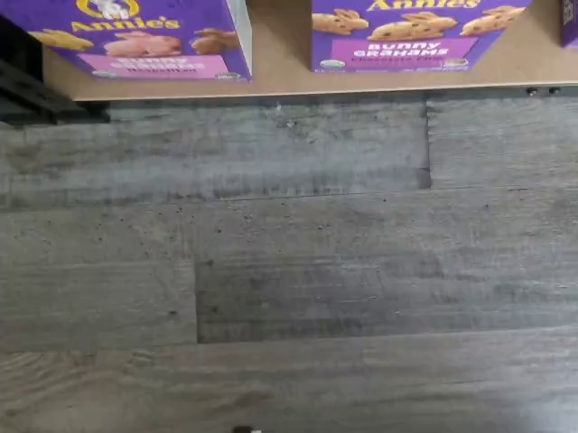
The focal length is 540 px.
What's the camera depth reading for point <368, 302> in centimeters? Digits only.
54.1
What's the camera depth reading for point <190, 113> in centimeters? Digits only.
55.5
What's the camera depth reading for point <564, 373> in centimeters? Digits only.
53.3
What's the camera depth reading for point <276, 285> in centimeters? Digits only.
54.4
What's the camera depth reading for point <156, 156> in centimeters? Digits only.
55.4
